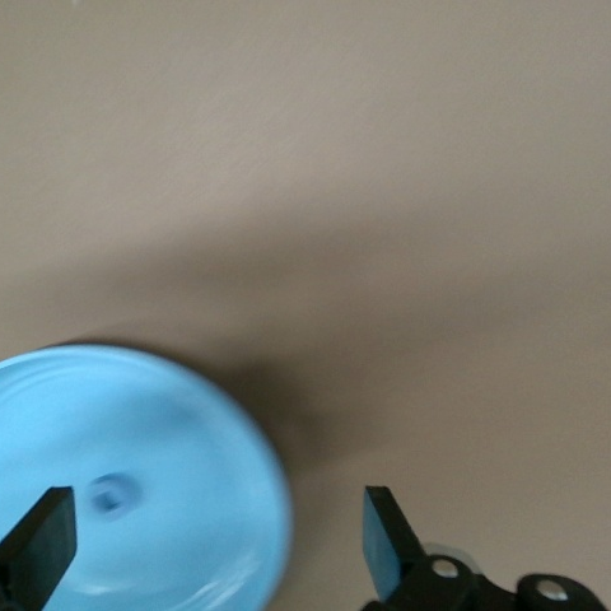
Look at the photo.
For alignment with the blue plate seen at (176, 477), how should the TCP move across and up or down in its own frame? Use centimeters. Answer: 3.0 cm to the left / 3.5 cm down
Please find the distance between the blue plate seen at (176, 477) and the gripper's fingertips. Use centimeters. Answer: 10.6 cm
